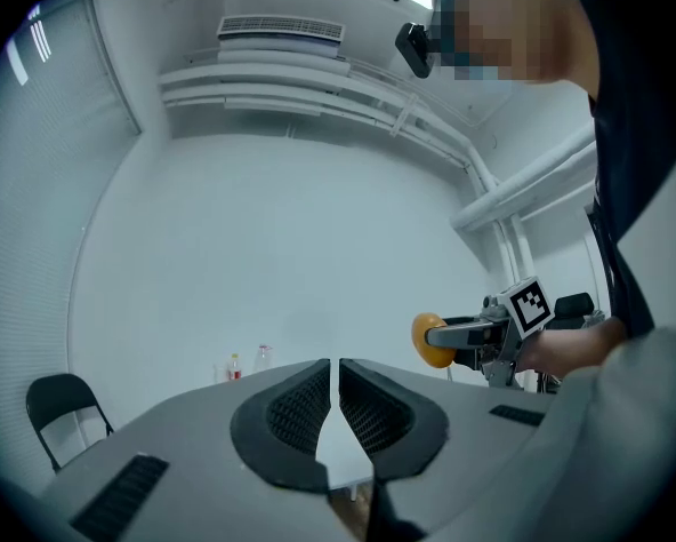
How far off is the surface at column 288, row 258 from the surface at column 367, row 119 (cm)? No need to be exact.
approximately 144 cm
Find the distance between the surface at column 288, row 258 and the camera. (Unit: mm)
approximately 1010 mm
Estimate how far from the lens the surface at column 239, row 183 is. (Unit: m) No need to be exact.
approximately 1.07 m
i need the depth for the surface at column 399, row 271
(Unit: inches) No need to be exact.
approximately 48 in
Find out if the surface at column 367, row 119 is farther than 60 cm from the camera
yes
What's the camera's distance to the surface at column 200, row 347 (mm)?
approximately 720 mm
